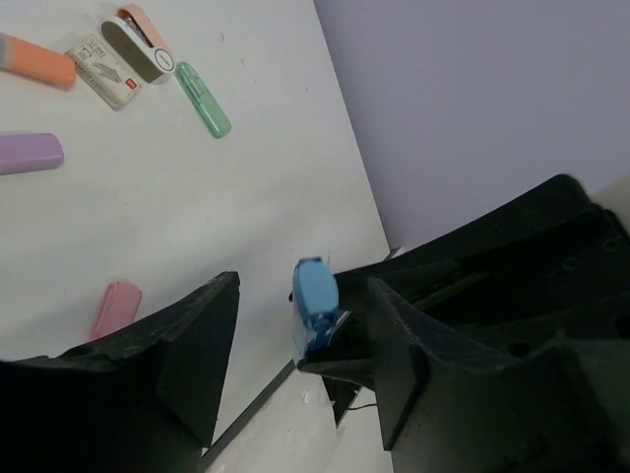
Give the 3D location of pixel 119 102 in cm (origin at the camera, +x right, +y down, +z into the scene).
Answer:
(-16.9, -11.8, 33.1)

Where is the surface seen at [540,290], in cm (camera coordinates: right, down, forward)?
(9.3, 2.1, 15.8)

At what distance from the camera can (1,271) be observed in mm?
253

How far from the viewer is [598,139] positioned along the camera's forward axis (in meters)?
0.599

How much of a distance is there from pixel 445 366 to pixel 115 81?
361 millimetres

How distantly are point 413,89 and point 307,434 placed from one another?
23.43 inches

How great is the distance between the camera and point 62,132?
0.300m

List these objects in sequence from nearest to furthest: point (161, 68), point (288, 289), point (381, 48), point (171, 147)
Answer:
1. point (161, 68)
2. point (171, 147)
3. point (288, 289)
4. point (381, 48)

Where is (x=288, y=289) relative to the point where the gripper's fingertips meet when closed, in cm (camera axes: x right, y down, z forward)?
(-2.8, 4.7, 35.0)

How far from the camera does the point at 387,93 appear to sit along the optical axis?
28.73 inches

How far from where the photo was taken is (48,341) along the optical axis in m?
0.268

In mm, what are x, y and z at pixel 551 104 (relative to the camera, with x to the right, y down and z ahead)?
(379, -216, 613)

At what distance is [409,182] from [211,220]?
0.475 metres

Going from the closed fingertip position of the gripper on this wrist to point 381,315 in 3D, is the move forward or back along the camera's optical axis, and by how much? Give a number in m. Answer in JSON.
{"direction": "back", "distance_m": 0.038}

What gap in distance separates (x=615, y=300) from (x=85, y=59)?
377mm

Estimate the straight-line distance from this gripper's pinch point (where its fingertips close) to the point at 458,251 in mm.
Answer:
68

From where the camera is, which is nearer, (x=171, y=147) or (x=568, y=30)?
(x=171, y=147)

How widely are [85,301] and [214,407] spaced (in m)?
0.224

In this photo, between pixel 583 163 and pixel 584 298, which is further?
pixel 583 163

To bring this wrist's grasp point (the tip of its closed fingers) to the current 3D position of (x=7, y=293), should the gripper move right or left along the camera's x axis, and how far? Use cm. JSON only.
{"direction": "left", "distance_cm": 19.8}

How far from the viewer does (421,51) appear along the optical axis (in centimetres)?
67.8

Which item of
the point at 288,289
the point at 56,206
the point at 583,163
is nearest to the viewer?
the point at 56,206

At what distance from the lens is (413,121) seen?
2.375 feet

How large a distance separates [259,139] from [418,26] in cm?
38.6

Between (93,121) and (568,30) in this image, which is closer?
(93,121)

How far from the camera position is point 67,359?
68 millimetres

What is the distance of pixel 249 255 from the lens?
17.70 inches
